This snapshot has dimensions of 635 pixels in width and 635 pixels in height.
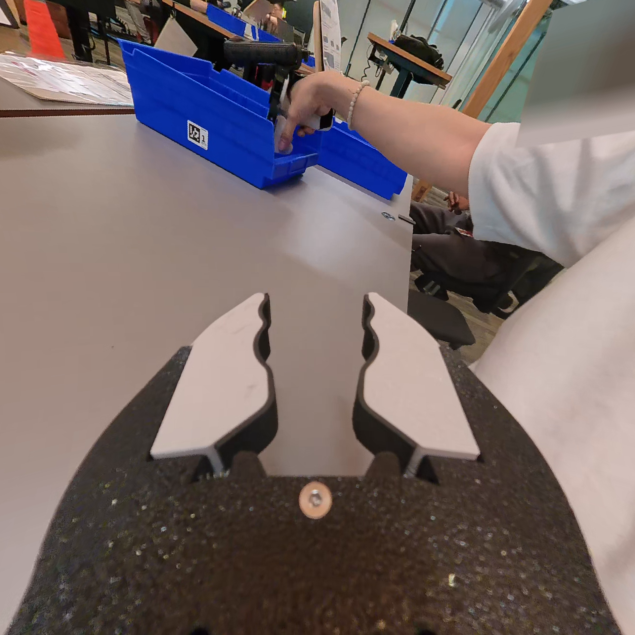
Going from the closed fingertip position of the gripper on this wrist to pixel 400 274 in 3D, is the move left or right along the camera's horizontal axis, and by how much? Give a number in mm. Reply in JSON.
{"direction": "right", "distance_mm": 136}

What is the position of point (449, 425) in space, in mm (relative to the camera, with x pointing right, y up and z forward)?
(33, -27, 66)

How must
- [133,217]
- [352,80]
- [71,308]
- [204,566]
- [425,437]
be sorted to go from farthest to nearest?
[352,80] → [133,217] → [71,308] → [425,437] → [204,566]

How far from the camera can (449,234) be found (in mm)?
1099

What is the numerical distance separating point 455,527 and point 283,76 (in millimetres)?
587

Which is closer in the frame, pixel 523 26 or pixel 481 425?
pixel 481 425

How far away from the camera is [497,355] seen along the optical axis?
0.283 m

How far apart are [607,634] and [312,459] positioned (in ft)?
0.552

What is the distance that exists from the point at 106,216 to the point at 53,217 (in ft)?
0.139

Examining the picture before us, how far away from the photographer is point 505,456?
0.060 meters

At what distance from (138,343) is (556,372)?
13.42 inches

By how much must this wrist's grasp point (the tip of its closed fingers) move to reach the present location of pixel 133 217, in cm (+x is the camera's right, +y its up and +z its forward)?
(-20.6, 10.1, 15.5)

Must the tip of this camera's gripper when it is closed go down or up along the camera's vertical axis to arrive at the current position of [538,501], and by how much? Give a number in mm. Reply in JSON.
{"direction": "down", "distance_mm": 47}

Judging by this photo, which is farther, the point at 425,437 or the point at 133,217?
the point at 133,217

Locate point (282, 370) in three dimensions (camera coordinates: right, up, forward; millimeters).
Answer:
(-30, -46, 232)

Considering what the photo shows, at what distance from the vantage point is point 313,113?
0.478 metres

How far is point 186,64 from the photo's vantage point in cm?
51.5

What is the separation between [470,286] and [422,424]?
4.135 ft

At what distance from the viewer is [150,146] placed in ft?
1.424

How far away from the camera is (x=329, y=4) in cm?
94.8

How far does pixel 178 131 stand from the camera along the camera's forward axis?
0.458 meters

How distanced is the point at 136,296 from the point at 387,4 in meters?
7.552

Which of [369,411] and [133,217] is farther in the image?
[133,217]

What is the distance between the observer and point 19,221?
0.241 m

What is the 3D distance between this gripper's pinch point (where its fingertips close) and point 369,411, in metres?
0.082

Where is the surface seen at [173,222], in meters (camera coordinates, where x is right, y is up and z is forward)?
(-0.172, 0.113, 0.318)

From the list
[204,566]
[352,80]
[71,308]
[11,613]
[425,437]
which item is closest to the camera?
[204,566]
